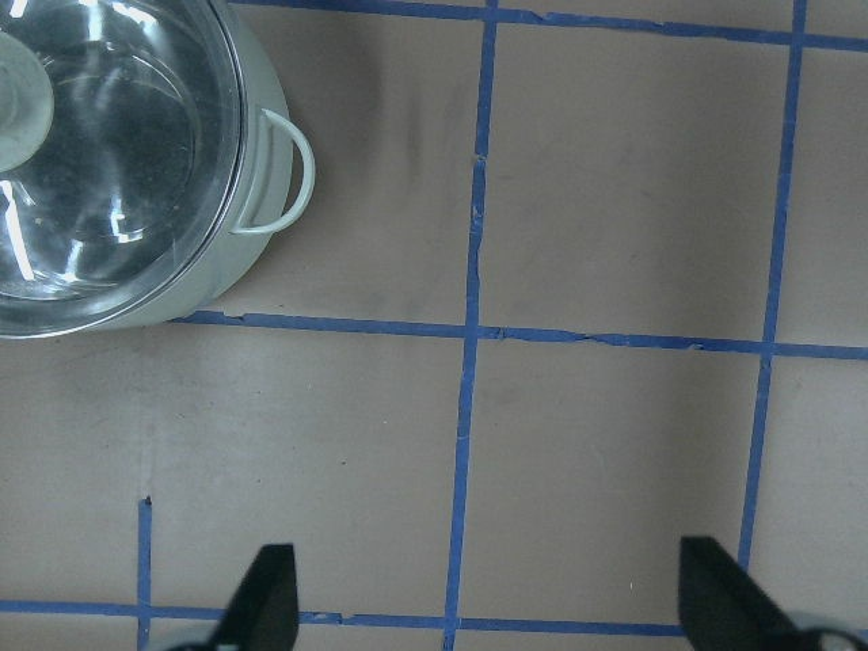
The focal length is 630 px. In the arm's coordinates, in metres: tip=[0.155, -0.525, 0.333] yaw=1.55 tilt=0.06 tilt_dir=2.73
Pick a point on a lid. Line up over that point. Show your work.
Lid: at (122, 105)
Spot straight below the gripper: (443, 385)
Gap right in the image ≈ -0.209 m
Gap up in the image ≈ 0.197 m
Image right, in the arm's axes = (cos(yaw), sin(yaw)) = (cos(1.55), sin(1.55)) = (0.021, 1.000)
Image up, in the arm's axes = (-sin(yaw), cos(yaw)) = (-1.000, 0.021)
Move = gap right × image right + gap up × image up = -0.209 × (0.021, 1.000) + 0.197 × (-1.000, 0.021) = (-0.201, -0.205) m
Target = tip + move = (0.155, -0.525) + (-0.201, -0.205) = (-0.046, -0.730) m
Distance to move = √((-0.201)² + (-0.205)²) = 0.287 m
Lined up before moving (within 0.02 m)? 0.287 ≥ 0.02, so no
